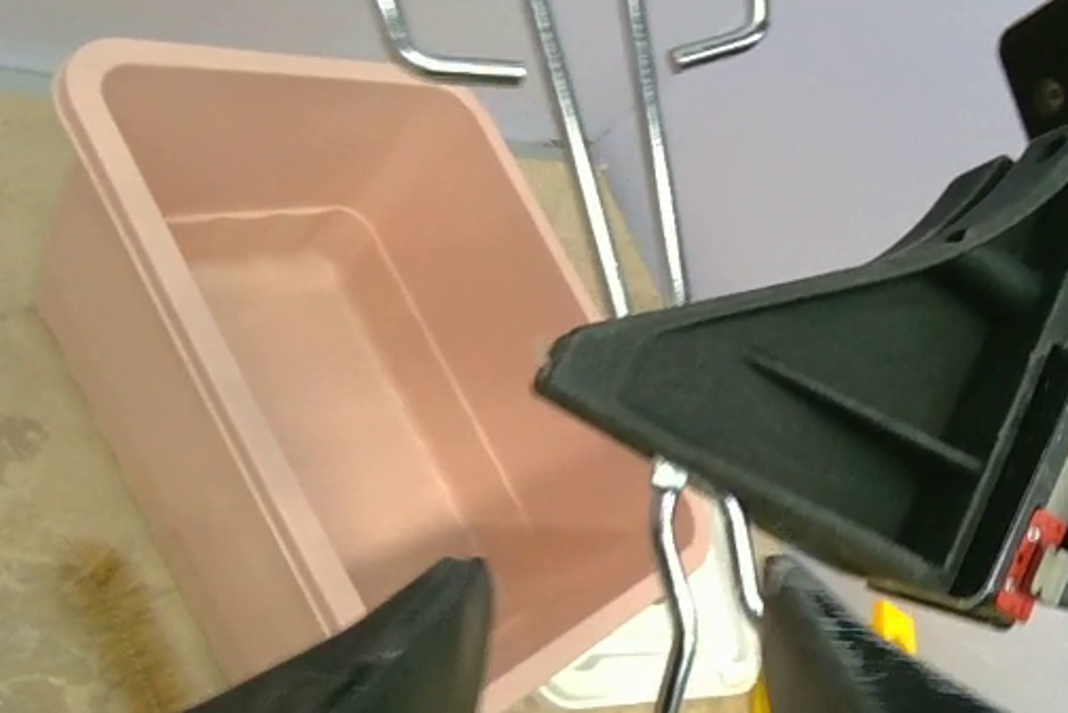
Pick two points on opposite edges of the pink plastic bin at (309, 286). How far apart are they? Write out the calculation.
True size ~ 22.8 cm
Edges: (121, 465), (560, 246)
Size in the image = sqrt((560 - 121)**2 + (465 - 246)**2) = 491 px
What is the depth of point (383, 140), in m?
0.479
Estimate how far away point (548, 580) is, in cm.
50.7
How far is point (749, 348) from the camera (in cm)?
16.8
